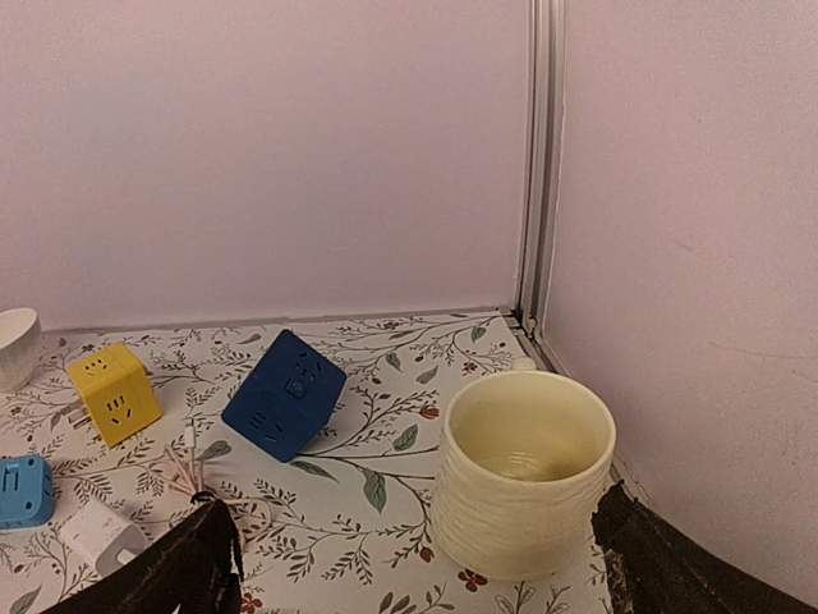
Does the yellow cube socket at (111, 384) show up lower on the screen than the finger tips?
no
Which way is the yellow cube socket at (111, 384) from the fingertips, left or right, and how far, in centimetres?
left 23.3
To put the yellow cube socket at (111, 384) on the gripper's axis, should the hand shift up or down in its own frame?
down
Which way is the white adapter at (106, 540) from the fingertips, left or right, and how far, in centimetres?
left 18.0
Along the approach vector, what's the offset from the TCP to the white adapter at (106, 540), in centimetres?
4.8
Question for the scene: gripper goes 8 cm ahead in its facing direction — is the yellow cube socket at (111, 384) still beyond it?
yes
